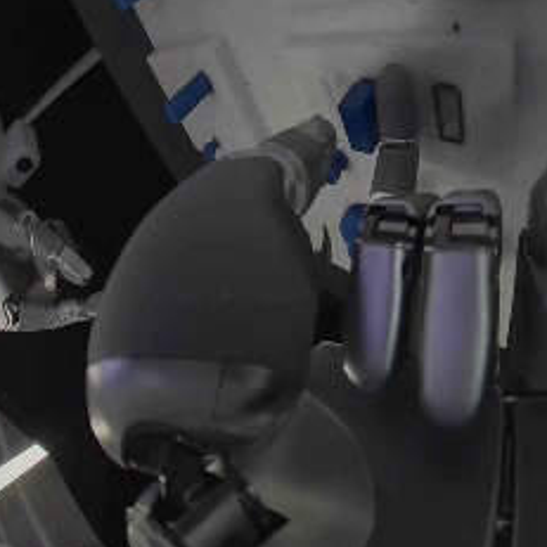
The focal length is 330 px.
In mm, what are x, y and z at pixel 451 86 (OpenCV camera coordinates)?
(64, -53, 96)

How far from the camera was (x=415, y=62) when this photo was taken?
0.330 feet

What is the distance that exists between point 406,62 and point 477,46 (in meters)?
0.030

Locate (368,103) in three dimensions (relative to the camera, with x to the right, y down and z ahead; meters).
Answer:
(0.037, -0.054, 0.117)

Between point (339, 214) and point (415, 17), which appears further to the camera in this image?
point (339, 214)

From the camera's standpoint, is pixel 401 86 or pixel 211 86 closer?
pixel 401 86

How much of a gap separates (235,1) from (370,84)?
0.100 meters

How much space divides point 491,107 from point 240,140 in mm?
201

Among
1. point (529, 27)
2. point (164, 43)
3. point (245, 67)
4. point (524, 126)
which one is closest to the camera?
point (529, 27)

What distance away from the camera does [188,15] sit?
0.682 feet

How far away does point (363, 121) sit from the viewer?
118 millimetres

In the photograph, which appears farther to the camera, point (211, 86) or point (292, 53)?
point (211, 86)

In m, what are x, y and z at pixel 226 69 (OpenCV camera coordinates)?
(-0.036, -0.110, 0.205)

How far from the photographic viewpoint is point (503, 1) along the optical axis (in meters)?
0.067

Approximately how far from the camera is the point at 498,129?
9.3 cm

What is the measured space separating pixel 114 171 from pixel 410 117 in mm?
1205

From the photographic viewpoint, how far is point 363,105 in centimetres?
11.5

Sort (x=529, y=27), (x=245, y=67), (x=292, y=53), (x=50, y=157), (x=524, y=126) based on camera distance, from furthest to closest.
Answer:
(x=50, y=157), (x=245, y=67), (x=292, y=53), (x=524, y=126), (x=529, y=27)

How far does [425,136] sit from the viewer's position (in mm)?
122

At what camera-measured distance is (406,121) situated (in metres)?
0.109

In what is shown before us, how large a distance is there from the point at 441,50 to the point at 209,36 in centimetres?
17.4

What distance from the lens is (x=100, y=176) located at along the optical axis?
1087 millimetres

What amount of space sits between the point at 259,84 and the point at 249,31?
34mm
